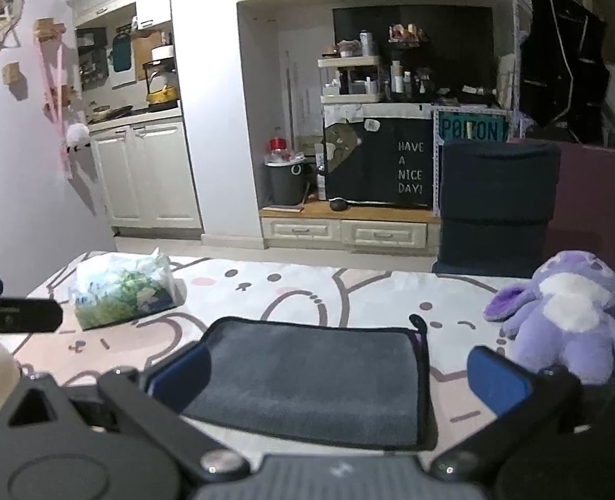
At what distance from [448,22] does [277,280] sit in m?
2.071

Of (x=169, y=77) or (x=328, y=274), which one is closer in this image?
(x=328, y=274)

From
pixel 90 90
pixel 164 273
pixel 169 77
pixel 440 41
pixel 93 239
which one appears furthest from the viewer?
pixel 90 90

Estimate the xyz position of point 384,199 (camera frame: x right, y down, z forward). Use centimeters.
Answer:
(43.4, -28.8, 221.9)

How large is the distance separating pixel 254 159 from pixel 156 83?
1007 millimetres

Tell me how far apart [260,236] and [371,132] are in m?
0.946

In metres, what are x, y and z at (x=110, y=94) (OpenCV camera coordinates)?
(-1.682, -1.305, 2.883)

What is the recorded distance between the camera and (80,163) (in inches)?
46.28

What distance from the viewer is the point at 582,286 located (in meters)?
0.428

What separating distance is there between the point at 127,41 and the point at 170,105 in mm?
1006

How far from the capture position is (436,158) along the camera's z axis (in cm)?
199.5

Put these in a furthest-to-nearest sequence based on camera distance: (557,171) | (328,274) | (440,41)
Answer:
1. (440,41)
2. (557,171)
3. (328,274)

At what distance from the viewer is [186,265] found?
30.06 inches

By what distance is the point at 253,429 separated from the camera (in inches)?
15.54

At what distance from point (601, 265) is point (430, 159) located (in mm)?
1681

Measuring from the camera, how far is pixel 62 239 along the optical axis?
112.5 centimetres

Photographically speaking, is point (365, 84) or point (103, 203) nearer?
point (103, 203)

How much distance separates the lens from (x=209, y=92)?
2.147 meters

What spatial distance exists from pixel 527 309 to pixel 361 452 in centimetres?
29.2

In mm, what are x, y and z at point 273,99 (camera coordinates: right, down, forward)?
(-230, -961, 2410)

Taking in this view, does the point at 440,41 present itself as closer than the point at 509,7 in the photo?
No

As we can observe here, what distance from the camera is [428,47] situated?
6.160 feet

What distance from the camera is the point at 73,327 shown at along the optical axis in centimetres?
60.1
